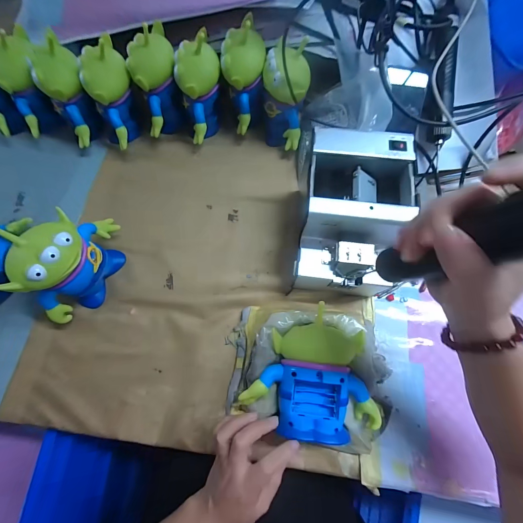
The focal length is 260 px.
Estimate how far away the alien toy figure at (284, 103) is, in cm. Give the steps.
Edges: (286, 46), (286, 151)
Physical size ≈ 17.9 cm
Size in pixels = 151 - 46 = 105 px
Depth = focal length · physical size / size in pixels = 260 · 17.9 / 105 = 44.3 cm
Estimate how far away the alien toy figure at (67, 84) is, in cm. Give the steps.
Edges: (35, 45), (98, 135)
Physical size ≈ 18.0 cm
Size in pixels = √((98 - 35)² + (135 - 45)²) = 110 px
Depth = focal length · physical size / size in pixels = 260 · 18.0 / 110 = 42.5 cm
